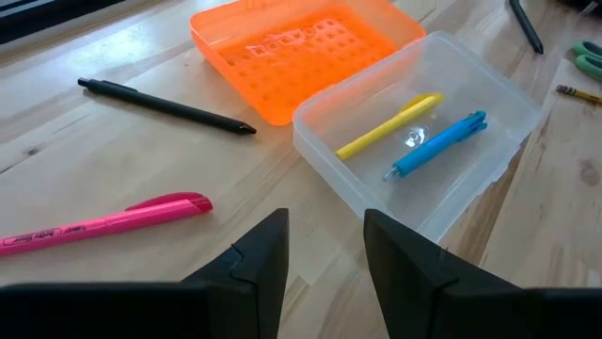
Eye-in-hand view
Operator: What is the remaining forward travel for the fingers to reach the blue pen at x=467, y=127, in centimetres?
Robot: Approximately 18.7 centimetres.
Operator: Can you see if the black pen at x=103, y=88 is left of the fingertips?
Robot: Yes
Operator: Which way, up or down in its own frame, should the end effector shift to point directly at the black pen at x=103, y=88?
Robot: You'd move up.
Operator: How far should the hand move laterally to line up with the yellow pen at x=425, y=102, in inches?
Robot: Should be 4.3 inches to the right.
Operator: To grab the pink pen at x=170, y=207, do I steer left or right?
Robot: Left, judging by the image.
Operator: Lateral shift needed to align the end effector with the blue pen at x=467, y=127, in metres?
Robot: My estimate is 0.144 metres to the right.
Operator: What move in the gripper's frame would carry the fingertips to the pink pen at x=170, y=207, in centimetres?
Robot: It's 9.6 centimetres to the left, 3.3 centimetres down and 7.9 centimetres forward in the gripper's frame.
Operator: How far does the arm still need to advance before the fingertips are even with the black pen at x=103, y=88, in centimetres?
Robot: 15.0 centimetres in the pointing direction.
